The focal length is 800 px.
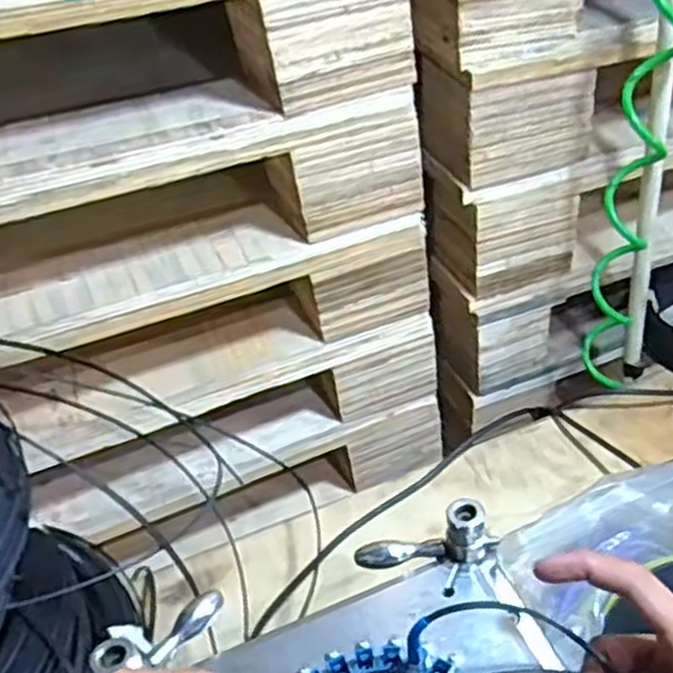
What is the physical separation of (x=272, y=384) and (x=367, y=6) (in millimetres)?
367

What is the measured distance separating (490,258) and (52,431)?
451 mm

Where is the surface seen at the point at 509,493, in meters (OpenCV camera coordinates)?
(0.178, 0.160, 0.781)

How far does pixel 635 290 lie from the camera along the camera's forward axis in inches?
33.09

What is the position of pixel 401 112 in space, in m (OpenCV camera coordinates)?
(0.066, -0.190, 0.741)

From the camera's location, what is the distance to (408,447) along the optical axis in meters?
0.974

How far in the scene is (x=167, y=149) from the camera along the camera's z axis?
69.0cm

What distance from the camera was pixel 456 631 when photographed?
1.216 ft

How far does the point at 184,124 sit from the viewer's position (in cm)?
71.1

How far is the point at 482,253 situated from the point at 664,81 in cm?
23.3

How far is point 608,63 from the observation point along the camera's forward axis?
2.515 ft

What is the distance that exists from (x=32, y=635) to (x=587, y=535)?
38.3cm

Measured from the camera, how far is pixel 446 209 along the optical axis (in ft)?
2.812

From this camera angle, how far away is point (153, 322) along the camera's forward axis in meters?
0.770

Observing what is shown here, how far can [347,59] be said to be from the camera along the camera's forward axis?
0.702 metres

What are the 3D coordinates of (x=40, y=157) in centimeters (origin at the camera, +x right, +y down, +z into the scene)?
(-20.5, -12.3, 67.9)

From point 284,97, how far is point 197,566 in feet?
1.375
